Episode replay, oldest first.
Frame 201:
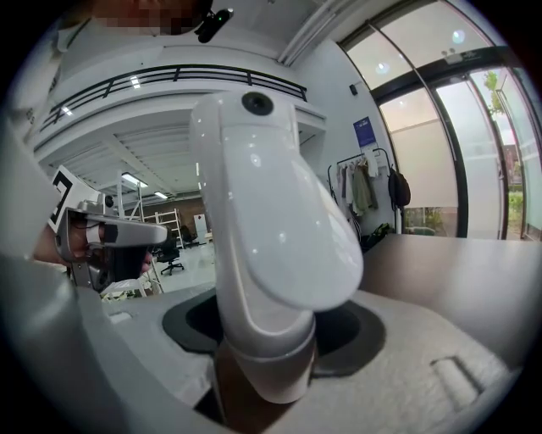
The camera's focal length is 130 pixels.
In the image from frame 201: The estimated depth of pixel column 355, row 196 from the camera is one hundred fifty-two centimetres.
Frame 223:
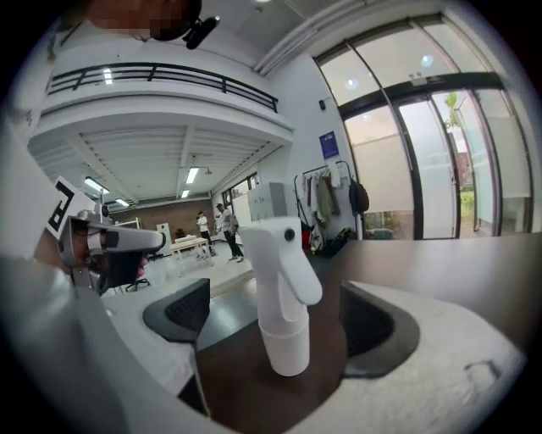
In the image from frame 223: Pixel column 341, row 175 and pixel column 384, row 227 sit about one hundred eighteen centimetres from each other.
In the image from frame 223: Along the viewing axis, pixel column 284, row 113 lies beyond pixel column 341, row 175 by fifty-four centimetres.
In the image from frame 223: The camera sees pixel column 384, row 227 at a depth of one hundred eighty-two centimetres.
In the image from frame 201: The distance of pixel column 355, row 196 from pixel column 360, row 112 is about one hundred forty-two centimetres.
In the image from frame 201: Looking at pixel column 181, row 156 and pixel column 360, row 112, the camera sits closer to pixel column 360, row 112.
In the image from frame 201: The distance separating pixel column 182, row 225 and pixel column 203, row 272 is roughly three hundred seventy-one centimetres.
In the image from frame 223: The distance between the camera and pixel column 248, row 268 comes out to two hundred eighty-eight centimetres.
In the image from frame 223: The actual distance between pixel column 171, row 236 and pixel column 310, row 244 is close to five hundred forty-eight centimetres.
